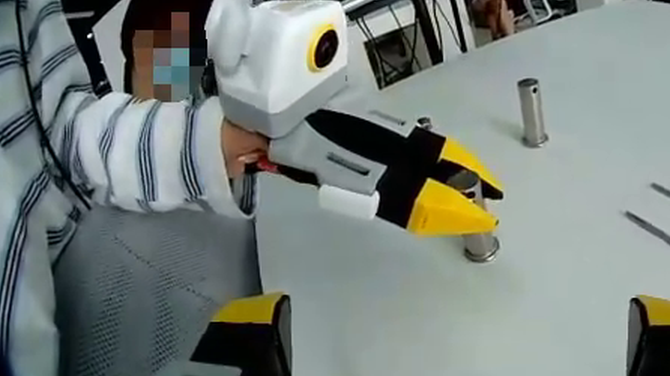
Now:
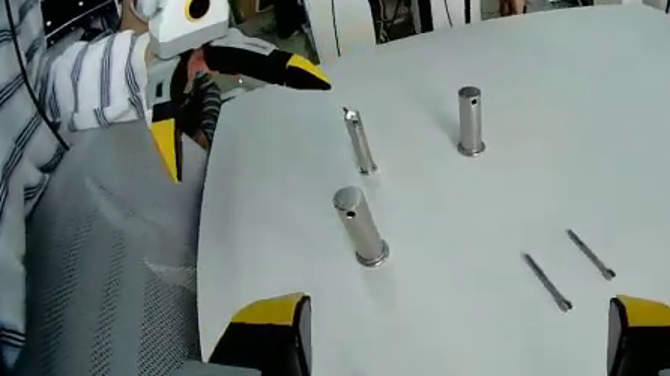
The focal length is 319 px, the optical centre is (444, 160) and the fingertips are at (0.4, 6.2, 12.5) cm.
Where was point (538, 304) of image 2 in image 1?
[652, 249]
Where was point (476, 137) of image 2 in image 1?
[540, 127]
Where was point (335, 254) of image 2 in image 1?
[440, 259]
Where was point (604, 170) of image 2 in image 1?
[658, 131]
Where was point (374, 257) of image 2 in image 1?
[486, 252]
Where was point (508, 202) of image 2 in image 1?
[589, 174]
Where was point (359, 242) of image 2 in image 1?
[468, 240]
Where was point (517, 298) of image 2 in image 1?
[631, 249]
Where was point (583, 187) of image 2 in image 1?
[647, 147]
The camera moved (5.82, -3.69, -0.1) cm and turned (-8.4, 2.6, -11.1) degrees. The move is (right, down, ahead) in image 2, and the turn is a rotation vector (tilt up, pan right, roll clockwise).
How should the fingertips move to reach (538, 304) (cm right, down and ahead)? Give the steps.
Match in image 1: (652, 249)
Lens distortion: too large to triangulate
Depth by eye ≈ 18.9 cm
Right of the camera ≈ 6.3 cm
Down from the camera ≈ 9.5 cm
From the fingertips = (right, down, depth) − fingertips = (6.3, 9.5, 18.9) − (0.4, 6.2, 12.5) = (5.9, 3.3, 6.4) cm
Is that point where the fingertips would close? no
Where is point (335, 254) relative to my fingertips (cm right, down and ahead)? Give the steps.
Match in image 1: (440, 259)
Lens distortion: too large to triangulate
Depth by eye ≈ 22.9 cm
Right of the camera ≈ -8.4 cm
Down from the camera ≈ 7.3 cm
From the fingertips = (right, down, depth) − fingertips = (-8.4, 7.3, 22.9) − (0.4, 6.2, 12.5) = (-8.8, 1.1, 10.4) cm
Is that point where the fingertips would close? no
